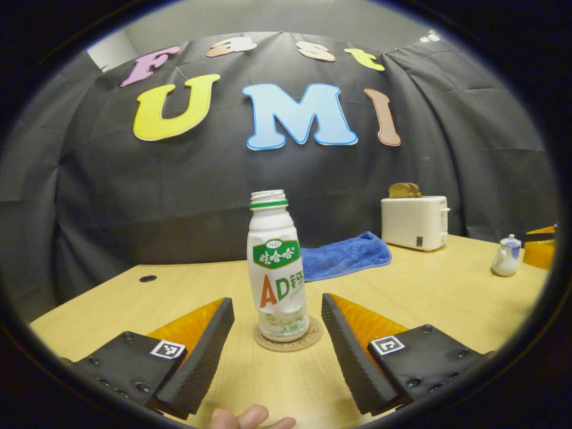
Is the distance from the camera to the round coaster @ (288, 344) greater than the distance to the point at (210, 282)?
Nope

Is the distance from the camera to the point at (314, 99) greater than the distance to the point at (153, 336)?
Yep

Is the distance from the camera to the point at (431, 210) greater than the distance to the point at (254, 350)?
Yep

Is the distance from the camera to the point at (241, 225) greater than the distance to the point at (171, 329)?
Yep

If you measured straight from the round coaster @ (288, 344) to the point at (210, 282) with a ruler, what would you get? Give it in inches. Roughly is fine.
Roughly 13in.

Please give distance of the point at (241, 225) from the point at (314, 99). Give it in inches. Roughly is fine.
Roughly 22in.

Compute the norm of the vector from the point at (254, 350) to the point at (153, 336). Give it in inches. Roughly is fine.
That's roughly 7in.

